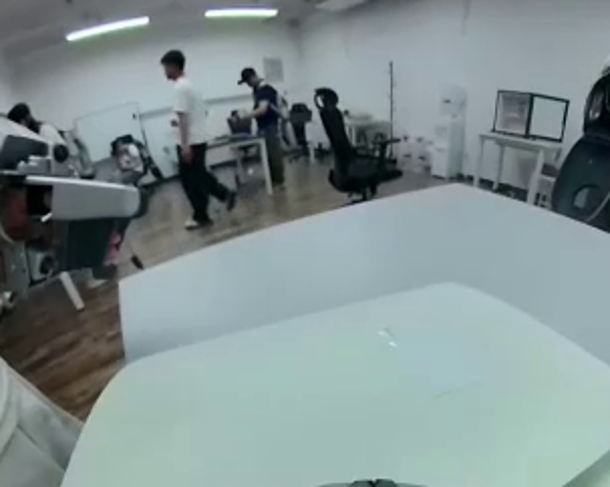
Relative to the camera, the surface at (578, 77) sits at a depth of 241 cm.
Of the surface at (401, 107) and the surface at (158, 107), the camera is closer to the surface at (401, 107).
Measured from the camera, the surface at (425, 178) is 421 cm away.
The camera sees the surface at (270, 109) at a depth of 400 cm.
